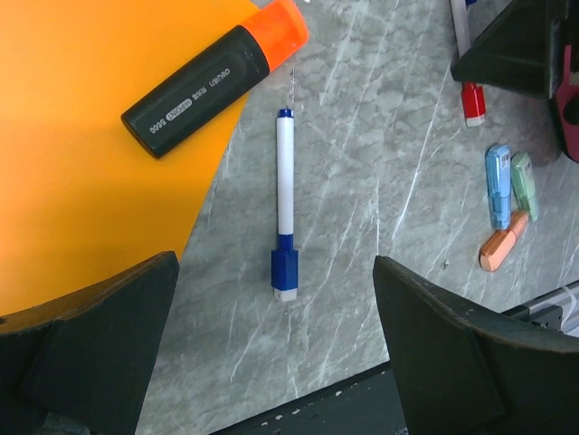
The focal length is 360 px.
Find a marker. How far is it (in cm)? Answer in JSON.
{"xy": [284, 257], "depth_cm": 20.8}
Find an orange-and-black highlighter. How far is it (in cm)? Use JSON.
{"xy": [230, 67], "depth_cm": 16.7}
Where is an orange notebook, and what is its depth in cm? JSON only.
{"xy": [91, 206], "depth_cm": 15.6}
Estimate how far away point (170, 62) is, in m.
0.17
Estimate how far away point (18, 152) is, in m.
0.14
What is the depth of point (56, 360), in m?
0.07
